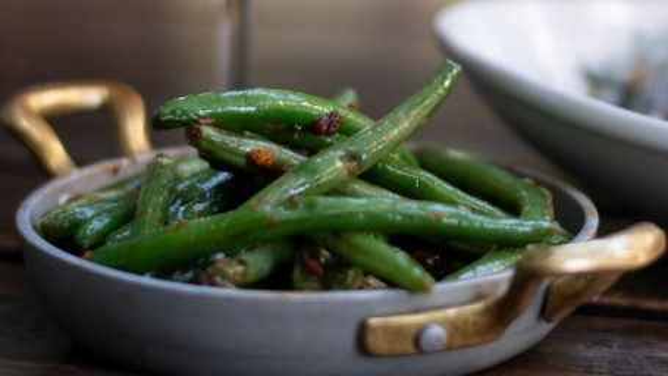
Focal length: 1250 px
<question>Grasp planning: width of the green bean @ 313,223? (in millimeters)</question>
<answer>8 millimeters</answer>
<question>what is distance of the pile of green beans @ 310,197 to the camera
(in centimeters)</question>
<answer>28.8 centimeters</answer>
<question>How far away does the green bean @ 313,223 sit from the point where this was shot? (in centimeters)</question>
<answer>28.6 centimeters</answer>
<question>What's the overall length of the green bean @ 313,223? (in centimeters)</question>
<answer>10.6 centimeters</answer>
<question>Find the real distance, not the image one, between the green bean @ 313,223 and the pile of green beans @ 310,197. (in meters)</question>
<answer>0.006 meters</answer>
